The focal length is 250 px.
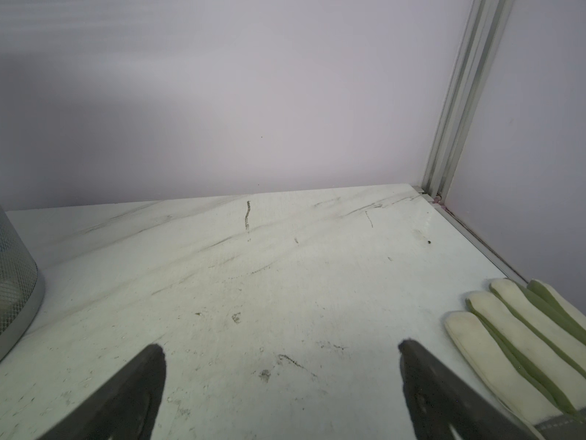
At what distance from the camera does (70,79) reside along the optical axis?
31.5cm

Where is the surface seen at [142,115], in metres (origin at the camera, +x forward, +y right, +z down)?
(0.349, -0.223, -0.145)

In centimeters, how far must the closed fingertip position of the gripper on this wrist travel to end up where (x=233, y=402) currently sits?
11.6

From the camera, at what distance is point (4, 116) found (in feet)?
1.067

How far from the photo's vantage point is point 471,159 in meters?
0.398

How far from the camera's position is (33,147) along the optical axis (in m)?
0.350

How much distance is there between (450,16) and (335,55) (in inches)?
6.16

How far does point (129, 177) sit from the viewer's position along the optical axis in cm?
39.3

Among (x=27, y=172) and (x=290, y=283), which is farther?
(x=27, y=172)

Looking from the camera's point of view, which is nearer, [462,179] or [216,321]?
[216,321]

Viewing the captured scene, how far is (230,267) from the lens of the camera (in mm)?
279

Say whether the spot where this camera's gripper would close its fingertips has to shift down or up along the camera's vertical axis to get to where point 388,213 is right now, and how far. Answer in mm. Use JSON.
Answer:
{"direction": "up", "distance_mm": 57}

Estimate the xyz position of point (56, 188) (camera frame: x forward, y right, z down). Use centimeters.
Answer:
(38.5, -39.1, -4.8)

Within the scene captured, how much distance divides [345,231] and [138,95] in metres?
0.342

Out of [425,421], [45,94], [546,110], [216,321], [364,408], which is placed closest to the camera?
[425,421]

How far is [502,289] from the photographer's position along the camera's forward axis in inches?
9.68

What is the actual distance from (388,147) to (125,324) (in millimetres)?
427

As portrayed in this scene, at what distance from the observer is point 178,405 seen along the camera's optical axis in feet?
0.572

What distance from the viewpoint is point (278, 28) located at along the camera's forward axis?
31.7 centimetres

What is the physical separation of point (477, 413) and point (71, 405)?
24.4 cm

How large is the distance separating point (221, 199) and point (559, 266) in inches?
17.10

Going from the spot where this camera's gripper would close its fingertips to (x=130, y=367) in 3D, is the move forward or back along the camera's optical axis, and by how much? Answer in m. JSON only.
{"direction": "back", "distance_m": 0.018}

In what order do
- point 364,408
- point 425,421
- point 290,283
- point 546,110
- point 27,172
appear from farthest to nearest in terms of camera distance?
point 27,172, point 546,110, point 290,283, point 364,408, point 425,421

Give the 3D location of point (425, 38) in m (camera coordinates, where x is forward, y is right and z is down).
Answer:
(0.346, 0.182, -0.235)

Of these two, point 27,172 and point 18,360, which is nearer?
point 18,360

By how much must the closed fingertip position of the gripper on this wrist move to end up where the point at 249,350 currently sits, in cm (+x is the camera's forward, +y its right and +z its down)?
(11.1, -3.0, 5.3)

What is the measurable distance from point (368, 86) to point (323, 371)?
354 mm
